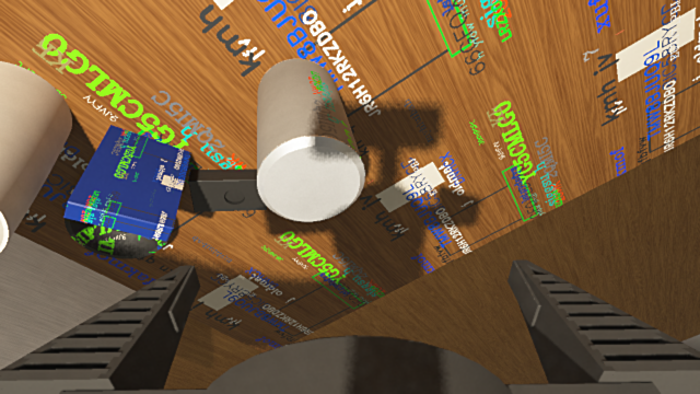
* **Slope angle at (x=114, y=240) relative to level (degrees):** 48
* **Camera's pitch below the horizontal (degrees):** 48
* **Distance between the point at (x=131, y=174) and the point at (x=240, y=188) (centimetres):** 9.3
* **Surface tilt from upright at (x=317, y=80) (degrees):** 0
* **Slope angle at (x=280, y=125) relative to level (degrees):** 90
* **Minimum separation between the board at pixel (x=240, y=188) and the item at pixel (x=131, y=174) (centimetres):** 0.7
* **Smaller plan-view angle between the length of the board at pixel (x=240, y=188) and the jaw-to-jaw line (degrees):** 8
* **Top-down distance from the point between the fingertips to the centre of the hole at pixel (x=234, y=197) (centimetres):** 15.1
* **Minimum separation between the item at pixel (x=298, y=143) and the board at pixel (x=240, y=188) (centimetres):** 4.8
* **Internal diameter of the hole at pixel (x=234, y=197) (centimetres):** 1.9
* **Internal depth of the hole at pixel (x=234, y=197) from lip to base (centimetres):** 0.4
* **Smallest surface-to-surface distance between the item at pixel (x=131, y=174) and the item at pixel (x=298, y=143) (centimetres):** 7.5
